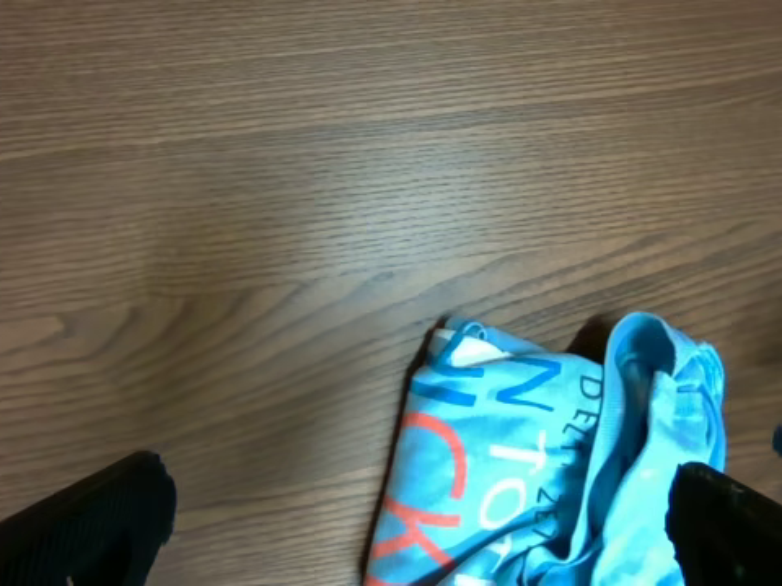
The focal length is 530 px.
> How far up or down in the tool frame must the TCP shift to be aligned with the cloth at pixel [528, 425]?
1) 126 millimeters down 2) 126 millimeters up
1
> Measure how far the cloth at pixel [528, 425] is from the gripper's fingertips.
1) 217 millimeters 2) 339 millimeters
1
